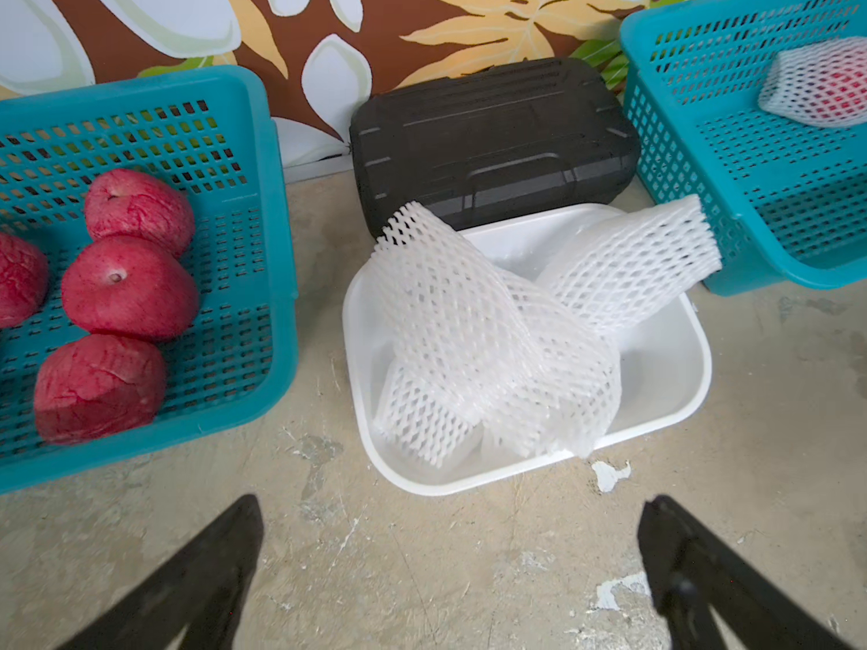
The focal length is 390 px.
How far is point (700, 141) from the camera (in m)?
0.29
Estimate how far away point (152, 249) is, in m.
0.28
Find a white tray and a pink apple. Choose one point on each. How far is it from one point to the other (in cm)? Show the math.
White tray: at (666, 351), depth ≈ 29.4 cm
Pink apple: at (128, 291), depth ≈ 26.5 cm
Difference in the image plane ≈ 38.6 cm
Depth difference = 29.4 − 26.5 = 2.9 cm
Straight-line distance = √(difference in the image plane² + depth difference²) = √(38.6² + 2.9²) = 38.7 cm
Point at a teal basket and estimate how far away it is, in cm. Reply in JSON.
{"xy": [2, 163], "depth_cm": 30.2}
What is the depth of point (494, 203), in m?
0.31
